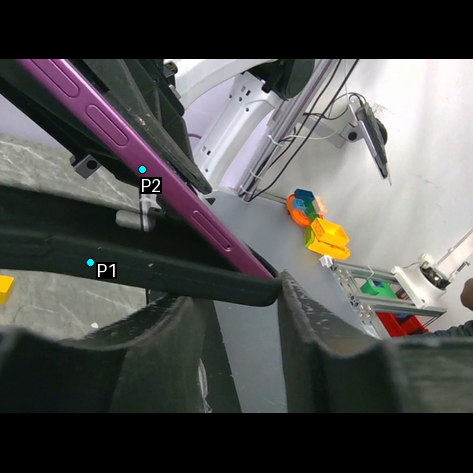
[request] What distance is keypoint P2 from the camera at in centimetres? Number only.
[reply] 9.6
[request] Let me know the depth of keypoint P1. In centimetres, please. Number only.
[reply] 8.9
